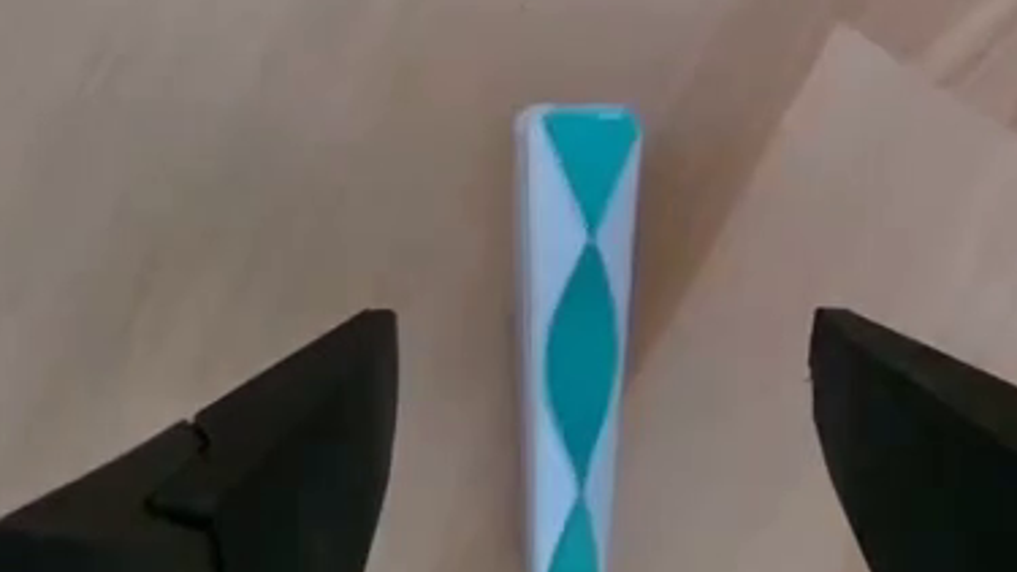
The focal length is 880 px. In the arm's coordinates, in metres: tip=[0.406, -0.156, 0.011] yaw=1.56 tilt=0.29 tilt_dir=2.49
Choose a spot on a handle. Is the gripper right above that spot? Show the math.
Handle: pixel (579, 383)
Where the gripper would land: (599, 345)
Offset right in the image ≈ -0.002 m
Offset up in the image ≈ -0.005 m
Image right, in the arm's axes = (cos(yaw), sin(yaw)) = (cos(1.56), sin(1.56)) = (0.011, 1.000)
Image up, in the arm's axes = (-sin(yaw), cos(yaw)) = (-1.000, 0.011)
Move = offset right * image right + offset up * image up = -0.002 * (0.011, 1.000) + (-0.005) * (-1.000, 0.011) = (0.005, -0.002) m
Target = tip + move = (0.406, -0.156) + (0.005, -0.002) = (0.411, -0.158) m
Length of the move = sqrt(0.005^2 + (-0.002)^2) = 0.005 m
Lined up (within 0.02 m)? 0.005 < 0.02, so yes
